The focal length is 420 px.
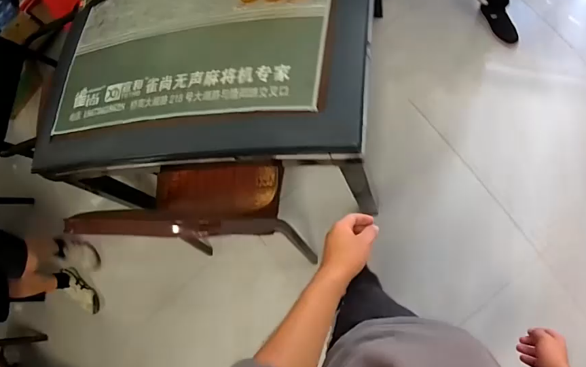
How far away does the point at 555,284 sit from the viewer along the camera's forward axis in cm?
126.6

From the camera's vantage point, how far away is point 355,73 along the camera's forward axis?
86.1 centimetres

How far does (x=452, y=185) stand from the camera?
145.2 cm

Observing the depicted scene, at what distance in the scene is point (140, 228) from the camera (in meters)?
0.77

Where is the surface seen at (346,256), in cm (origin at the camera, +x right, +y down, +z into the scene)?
(7.6, 10.4, 58.7)

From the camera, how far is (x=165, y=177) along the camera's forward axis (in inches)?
47.68

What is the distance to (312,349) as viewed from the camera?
0.49m

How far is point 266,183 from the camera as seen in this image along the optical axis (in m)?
1.13

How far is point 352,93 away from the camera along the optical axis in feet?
2.77

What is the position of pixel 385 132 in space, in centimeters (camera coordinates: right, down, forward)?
(34.6, -20.0, 157.0)

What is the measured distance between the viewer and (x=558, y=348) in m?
0.56

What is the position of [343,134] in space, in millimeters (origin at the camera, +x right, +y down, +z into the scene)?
(98, -99, 834)
